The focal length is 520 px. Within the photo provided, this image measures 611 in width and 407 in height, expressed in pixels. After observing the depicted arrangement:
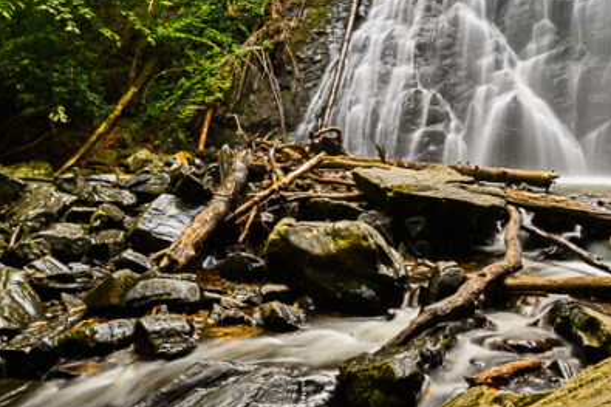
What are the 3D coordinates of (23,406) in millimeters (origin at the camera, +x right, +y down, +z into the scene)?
(-1846, 1304, 3896)

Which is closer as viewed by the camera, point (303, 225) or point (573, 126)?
point (303, 225)

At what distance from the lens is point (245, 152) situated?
289 inches

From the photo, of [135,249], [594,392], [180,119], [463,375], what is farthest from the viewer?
[180,119]

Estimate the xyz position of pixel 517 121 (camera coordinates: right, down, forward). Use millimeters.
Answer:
(3813, -1498, 8918)

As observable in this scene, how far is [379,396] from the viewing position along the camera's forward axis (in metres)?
3.16

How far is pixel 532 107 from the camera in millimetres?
8898

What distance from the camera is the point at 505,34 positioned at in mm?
9696

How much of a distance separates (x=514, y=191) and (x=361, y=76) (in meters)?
5.31

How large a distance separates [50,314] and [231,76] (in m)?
7.12

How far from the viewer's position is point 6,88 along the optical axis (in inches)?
339

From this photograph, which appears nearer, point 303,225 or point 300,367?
point 300,367

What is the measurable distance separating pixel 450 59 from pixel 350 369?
8.16m

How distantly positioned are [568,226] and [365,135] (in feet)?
16.4

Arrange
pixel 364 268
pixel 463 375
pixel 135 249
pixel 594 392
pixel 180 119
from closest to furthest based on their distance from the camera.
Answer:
1. pixel 594 392
2. pixel 463 375
3. pixel 364 268
4. pixel 135 249
5. pixel 180 119

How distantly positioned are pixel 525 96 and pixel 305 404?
7653 millimetres

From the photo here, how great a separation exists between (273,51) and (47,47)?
4623 millimetres

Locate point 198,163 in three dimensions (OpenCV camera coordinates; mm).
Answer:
(-1710, -743, 8869)

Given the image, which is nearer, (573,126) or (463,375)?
(463,375)

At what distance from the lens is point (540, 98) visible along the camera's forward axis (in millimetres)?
8908

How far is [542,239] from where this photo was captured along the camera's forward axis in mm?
5387

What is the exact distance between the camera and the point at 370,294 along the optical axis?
4.57 m

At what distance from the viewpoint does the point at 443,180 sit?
20.6 ft
